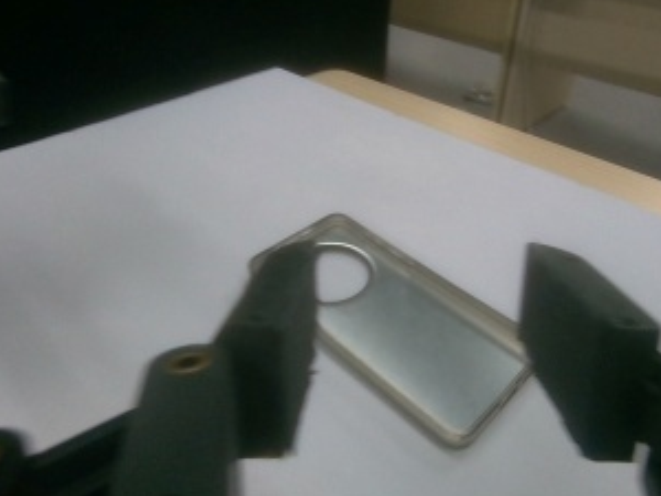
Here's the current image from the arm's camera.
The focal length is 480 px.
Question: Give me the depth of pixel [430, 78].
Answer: 91.0 inches

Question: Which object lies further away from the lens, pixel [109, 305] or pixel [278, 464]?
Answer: pixel [109, 305]

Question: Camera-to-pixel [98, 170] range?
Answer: 16.4 inches

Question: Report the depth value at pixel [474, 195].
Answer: 14.5 inches

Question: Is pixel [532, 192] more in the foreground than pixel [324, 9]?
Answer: yes

